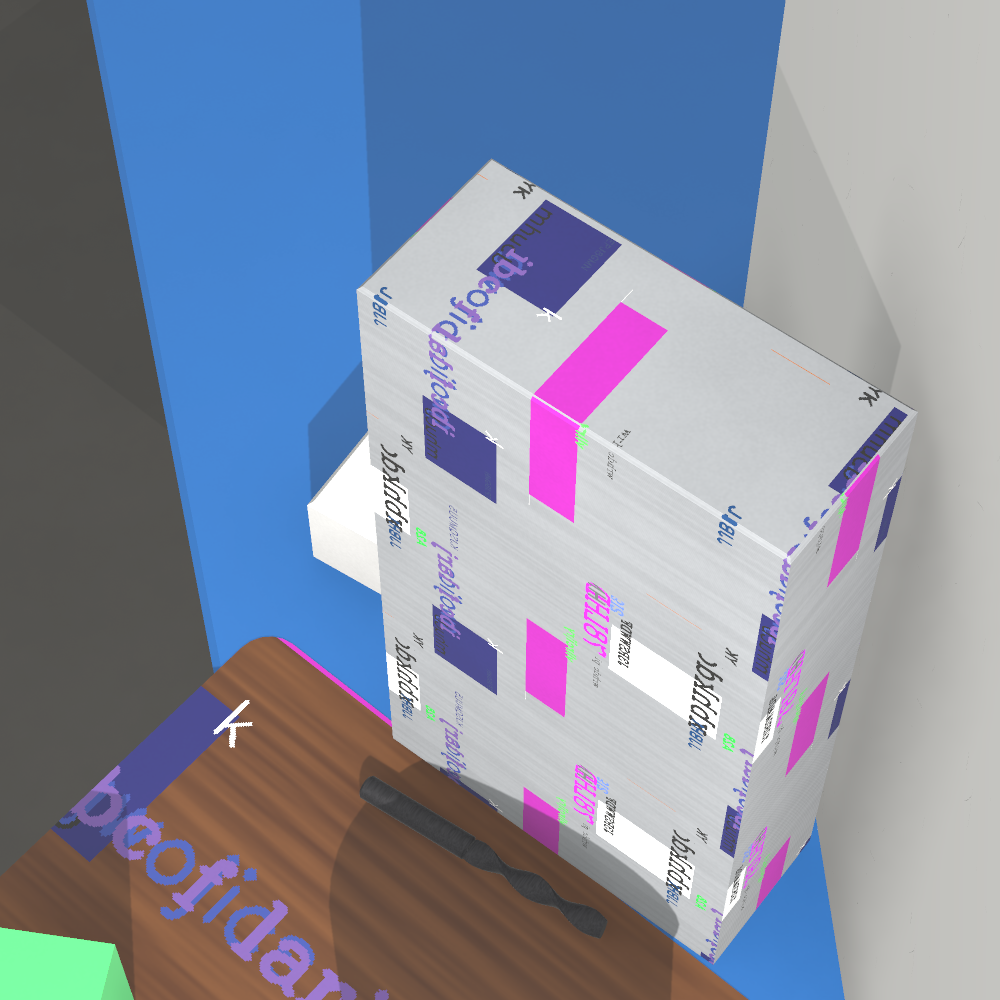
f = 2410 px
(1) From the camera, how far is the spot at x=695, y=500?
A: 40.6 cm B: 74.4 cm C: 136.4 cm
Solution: A
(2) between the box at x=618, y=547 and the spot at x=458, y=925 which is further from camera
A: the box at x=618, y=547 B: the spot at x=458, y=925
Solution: B
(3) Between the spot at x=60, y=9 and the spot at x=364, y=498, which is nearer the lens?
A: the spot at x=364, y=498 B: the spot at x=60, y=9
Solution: A
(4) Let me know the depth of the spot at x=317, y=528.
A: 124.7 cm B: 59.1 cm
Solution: B
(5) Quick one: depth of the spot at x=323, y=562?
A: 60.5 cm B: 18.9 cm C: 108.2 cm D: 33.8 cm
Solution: A
